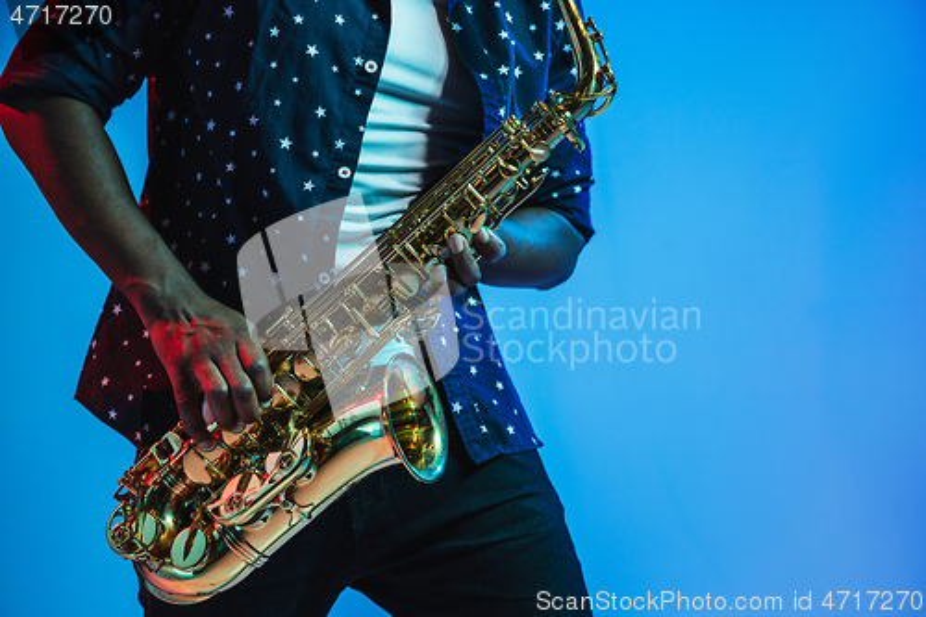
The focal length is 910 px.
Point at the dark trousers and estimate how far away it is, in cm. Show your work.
Pixel: (421, 547)
Edges: (143, 599), (562, 521)
Size in pixels = sqrt((562 - 143)^2 + (599 - 521)^2) = 426 px
Actual size: about 39.0 cm
Distance from the camera = focal length * actual size / size in pixels = 910 * 39.0 / 426 = 83.3 cm
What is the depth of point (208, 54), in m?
0.848
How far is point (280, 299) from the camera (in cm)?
83.6
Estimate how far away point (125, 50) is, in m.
0.819
